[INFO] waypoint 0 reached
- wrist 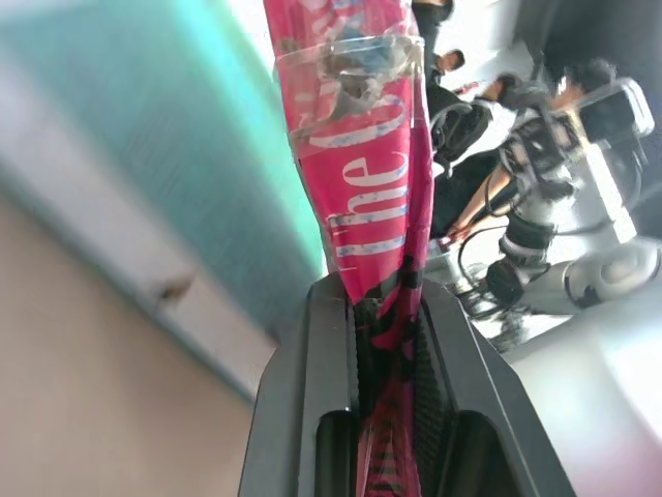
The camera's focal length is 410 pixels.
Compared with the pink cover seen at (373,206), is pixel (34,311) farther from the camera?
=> yes
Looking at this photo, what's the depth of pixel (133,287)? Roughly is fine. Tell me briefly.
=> 137 mm.
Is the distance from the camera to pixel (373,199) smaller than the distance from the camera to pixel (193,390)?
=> yes
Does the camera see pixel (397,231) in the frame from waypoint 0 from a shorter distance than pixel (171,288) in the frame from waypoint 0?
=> yes
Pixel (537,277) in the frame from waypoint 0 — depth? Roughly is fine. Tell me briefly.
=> About 452 mm from the camera.
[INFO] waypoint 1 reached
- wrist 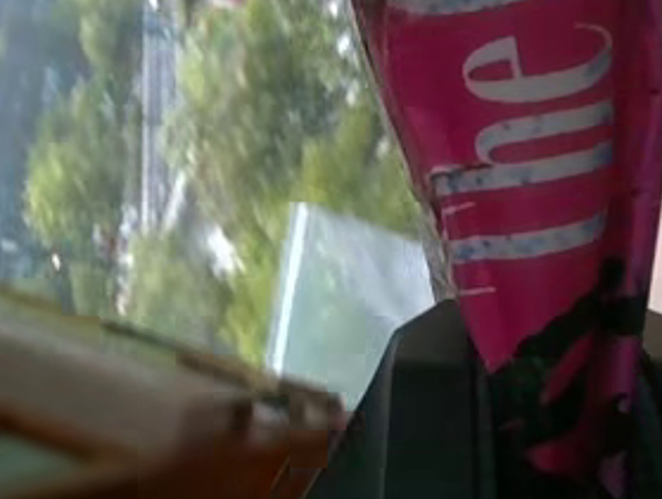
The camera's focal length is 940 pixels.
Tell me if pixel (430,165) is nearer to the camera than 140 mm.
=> yes
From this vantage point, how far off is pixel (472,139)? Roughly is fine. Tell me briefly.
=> That's 71 mm.
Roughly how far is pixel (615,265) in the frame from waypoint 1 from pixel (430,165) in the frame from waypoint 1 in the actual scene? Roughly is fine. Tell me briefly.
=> I'd say 16 mm.
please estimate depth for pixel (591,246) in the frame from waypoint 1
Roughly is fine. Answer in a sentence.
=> Pixel (591,246) in the frame from waypoint 1 sits about 69 mm away.
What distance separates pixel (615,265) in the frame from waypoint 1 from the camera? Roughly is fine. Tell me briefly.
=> 70 mm or so.
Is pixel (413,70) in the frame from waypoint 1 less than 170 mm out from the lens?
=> yes
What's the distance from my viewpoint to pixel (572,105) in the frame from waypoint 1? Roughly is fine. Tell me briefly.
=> Estimated at 69 mm.
